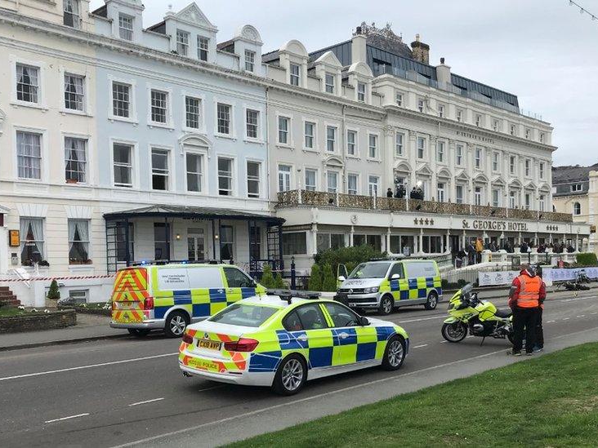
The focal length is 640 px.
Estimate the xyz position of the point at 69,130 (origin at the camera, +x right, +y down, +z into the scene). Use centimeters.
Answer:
(-1008, -408, 2810)

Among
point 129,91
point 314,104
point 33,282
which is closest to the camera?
point 33,282

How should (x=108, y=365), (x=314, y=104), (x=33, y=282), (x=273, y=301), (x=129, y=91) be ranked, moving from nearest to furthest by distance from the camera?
1. (x=273, y=301)
2. (x=108, y=365)
3. (x=33, y=282)
4. (x=129, y=91)
5. (x=314, y=104)

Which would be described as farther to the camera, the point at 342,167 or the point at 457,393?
the point at 342,167

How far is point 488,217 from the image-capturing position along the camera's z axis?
49.9m

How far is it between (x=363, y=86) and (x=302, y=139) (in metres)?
7.68

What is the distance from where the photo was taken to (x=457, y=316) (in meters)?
14.7

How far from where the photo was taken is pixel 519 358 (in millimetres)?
12206

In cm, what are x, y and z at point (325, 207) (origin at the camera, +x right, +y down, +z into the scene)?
(148, -91, 3603)

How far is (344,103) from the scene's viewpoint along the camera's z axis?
41299 mm

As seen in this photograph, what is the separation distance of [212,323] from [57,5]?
2272 cm

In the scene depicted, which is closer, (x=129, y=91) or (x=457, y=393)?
(x=457, y=393)

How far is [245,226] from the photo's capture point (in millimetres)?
35303

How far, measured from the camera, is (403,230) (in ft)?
141

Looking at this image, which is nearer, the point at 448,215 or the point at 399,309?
the point at 399,309

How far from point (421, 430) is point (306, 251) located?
95.2 feet

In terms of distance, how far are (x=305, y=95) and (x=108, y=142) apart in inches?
541

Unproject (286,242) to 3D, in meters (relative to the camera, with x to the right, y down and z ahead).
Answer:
(-0.74, 1.09, 37.37)

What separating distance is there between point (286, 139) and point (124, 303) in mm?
22895

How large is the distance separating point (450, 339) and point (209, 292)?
21.3ft

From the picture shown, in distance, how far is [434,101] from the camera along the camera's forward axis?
49.4m

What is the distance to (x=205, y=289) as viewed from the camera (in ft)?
57.0

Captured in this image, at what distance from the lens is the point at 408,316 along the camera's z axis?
72.5 ft
